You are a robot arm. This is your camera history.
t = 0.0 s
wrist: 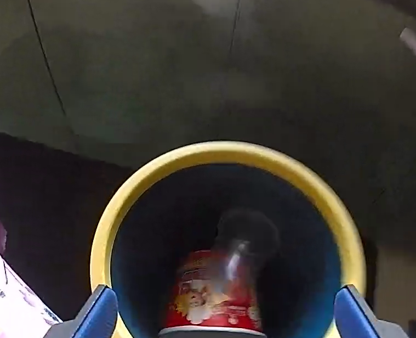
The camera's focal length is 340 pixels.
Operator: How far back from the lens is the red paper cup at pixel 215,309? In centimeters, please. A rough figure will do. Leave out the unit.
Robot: 36
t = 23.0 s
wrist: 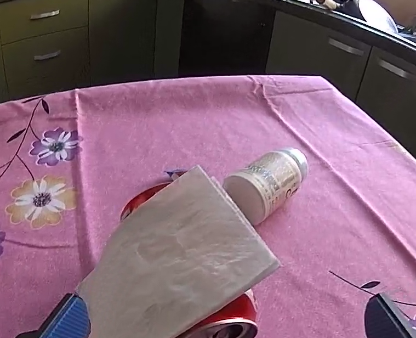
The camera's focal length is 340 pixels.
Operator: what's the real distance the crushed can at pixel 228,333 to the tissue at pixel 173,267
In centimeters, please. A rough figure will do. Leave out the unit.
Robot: 5
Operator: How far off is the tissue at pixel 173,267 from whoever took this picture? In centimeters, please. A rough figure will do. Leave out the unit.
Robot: 18
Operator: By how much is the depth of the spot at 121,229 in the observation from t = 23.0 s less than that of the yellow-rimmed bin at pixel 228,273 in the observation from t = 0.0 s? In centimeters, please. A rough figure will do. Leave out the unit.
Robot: 18
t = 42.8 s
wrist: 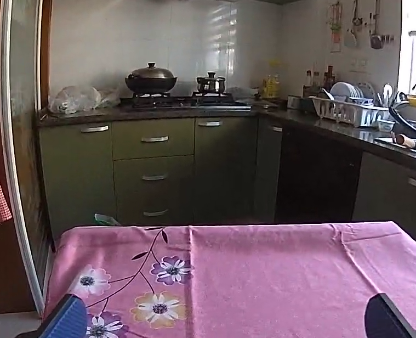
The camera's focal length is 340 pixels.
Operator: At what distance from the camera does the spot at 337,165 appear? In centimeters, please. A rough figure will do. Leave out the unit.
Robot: 140
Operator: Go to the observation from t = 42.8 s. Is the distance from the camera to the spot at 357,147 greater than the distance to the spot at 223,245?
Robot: Yes
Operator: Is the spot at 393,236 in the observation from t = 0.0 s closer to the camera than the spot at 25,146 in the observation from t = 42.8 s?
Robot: Yes
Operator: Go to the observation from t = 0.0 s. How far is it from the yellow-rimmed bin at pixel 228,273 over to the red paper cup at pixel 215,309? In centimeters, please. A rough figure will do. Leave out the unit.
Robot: 5
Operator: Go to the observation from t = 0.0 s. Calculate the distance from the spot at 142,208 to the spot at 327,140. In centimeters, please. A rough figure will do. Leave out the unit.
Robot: 47
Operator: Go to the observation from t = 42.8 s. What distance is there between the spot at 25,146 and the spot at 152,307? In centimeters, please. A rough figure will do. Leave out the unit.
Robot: 135
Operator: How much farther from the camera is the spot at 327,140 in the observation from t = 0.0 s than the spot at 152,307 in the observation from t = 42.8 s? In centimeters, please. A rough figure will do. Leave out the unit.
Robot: 25
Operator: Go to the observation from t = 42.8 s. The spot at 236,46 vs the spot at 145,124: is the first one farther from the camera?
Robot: Yes
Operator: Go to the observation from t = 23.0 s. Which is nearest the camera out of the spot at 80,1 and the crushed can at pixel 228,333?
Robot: crushed can at pixel 228,333
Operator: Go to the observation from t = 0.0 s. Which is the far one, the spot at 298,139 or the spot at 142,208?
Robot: spot at 298,139
